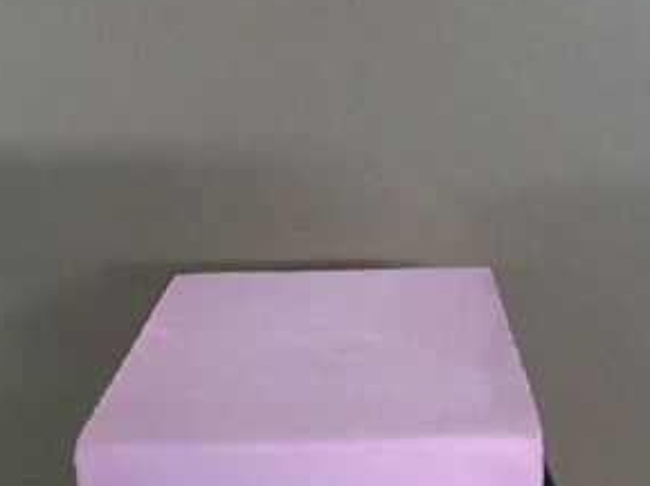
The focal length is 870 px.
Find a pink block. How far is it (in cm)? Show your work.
Position in the image: (309, 448)
Endpoints: (79, 479), (540, 479)
Apparent size = 540 - 79 = 461 px
Actual size: about 5.9 cm
Depth = focal length * actual size / apparent size = 870 * 5.9 / 461 = 11.1 cm
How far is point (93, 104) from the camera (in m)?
0.199
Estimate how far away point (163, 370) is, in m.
0.129
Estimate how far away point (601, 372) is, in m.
0.203
